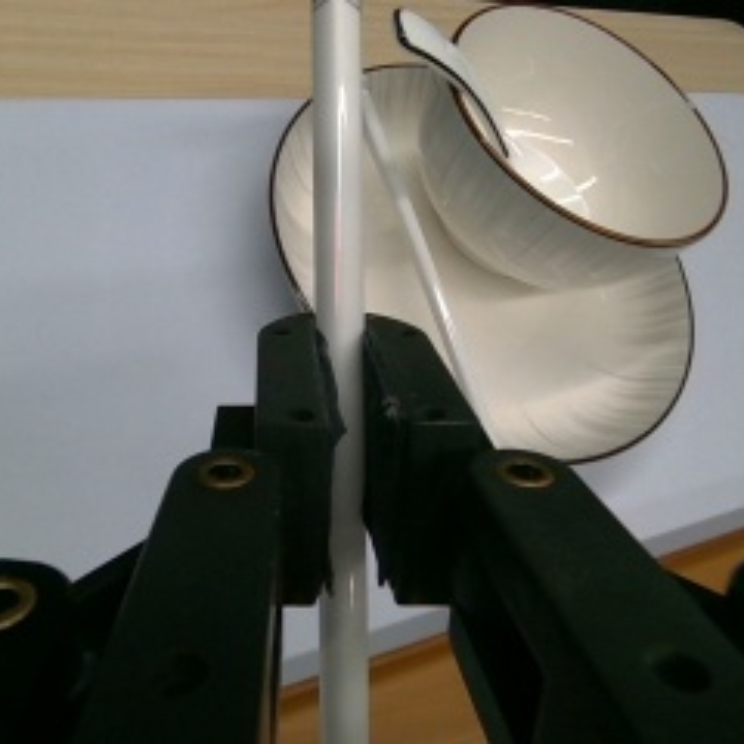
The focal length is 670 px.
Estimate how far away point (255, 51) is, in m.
0.337
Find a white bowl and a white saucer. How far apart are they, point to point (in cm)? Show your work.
White bowl: at (590, 106), depth ~ 27.1 cm
White saucer: at (581, 351), depth ~ 27.4 cm
Offset across the image ~ 9.9 cm
Depth offset = 27.4 - 27.1 = 0.3 cm
Total distance = sqrt(offset across the image**2 + depth offset**2) = sqrt(9.9**2 + 0.3**2) = 9.9 cm
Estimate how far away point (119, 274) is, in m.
0.232
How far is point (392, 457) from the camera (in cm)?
8.4
